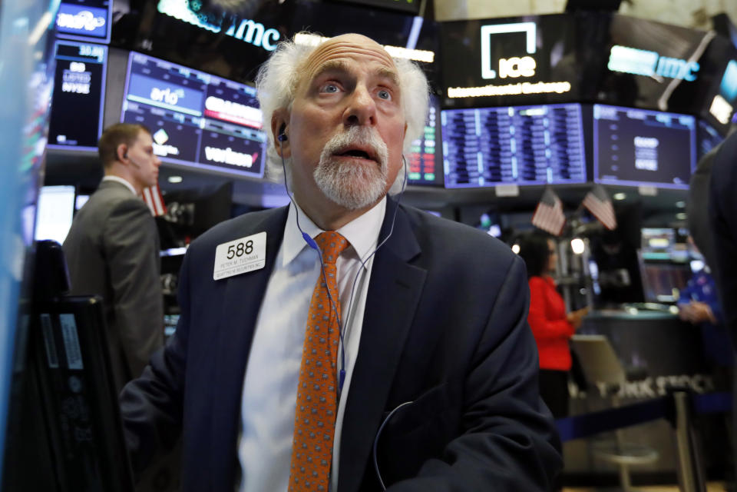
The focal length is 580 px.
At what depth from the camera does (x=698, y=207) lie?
169 cm

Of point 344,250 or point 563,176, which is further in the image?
point 563,176

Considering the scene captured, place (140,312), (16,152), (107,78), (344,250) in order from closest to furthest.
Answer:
(16,152) → (344,250) → (140,312) → (107,78)

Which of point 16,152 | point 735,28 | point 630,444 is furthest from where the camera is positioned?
point 735,28

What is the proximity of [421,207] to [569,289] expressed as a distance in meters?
1.42

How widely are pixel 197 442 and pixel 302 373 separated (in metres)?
0.26

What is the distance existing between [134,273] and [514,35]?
11.6 ft

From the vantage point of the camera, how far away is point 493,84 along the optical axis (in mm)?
4621

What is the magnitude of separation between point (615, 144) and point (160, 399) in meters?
4.43

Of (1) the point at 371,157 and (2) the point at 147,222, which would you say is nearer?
(1) the point at 371,157

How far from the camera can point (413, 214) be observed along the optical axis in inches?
54.2

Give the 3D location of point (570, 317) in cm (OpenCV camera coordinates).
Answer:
(131, 46, 377)

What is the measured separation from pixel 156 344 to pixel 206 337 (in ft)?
3.91

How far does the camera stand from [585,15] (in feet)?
15.1

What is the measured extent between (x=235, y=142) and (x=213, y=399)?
2783 mm

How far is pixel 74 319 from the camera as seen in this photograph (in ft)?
1.76

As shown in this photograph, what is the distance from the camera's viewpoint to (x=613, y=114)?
15.6ft

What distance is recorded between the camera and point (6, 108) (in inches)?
13.7

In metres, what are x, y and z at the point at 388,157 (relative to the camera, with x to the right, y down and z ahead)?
(0.05, -0.20, 1.35)

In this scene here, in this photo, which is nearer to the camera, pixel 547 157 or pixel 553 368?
pixel 553 368

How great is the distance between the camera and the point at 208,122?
3.60 metres

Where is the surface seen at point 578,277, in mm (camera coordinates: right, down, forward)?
(1658, 252, 4617)

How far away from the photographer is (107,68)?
10.5ft
